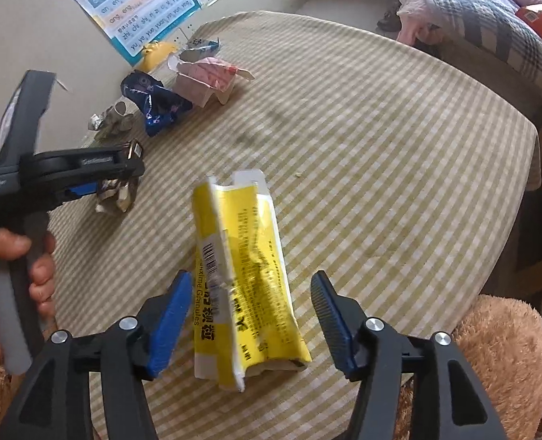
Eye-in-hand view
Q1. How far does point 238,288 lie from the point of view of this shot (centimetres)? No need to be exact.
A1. Around 11cm.

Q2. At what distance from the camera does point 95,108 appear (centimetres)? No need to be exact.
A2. Around 51cm.

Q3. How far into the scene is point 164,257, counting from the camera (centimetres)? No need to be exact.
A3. Around 19cm.

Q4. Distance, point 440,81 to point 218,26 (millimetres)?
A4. Around 372mm.

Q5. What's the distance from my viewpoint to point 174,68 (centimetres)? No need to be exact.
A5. Around 23cm.

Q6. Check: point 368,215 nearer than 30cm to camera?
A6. Yes.

